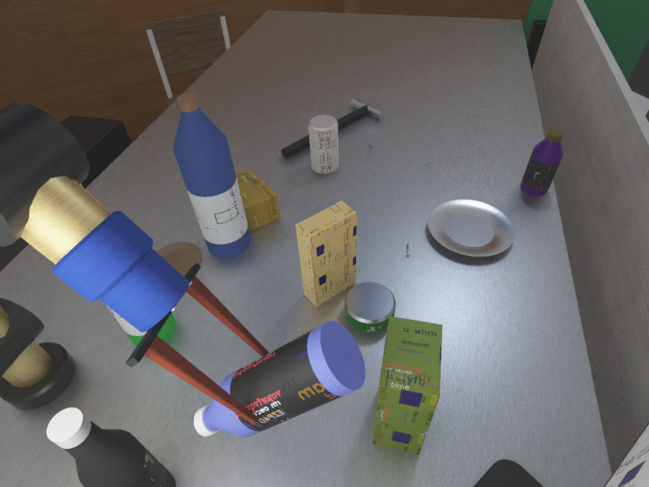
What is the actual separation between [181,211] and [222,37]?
1.731 meters

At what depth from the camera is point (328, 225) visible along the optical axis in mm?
624

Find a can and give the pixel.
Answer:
(369, 307)

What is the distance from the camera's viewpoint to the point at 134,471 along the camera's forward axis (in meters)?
0.436

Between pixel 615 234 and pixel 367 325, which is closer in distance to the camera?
pixel 367 325

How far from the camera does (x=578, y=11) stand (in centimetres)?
127.2

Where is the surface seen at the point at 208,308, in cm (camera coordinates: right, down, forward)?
(-11.3, 6.3, 40.8)

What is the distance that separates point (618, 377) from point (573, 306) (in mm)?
161

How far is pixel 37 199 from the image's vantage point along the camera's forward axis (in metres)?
0.301

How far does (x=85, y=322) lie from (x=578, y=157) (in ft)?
3.903

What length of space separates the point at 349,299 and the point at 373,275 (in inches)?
3.93

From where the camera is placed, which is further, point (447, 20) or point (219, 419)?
point (447, 20)

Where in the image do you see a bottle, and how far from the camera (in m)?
[210,180], 0.687 m

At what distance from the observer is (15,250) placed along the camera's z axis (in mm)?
2221

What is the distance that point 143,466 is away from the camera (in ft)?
1.483

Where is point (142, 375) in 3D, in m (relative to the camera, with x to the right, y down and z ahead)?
(-0.284, 0.206, 0.654)

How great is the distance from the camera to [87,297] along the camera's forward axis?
1.079ft

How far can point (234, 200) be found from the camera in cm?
74.4

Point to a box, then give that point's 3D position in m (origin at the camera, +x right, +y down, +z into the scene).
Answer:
(328, 252), at (0.006, 0.013, 0.654)

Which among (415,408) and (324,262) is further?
(324,262)
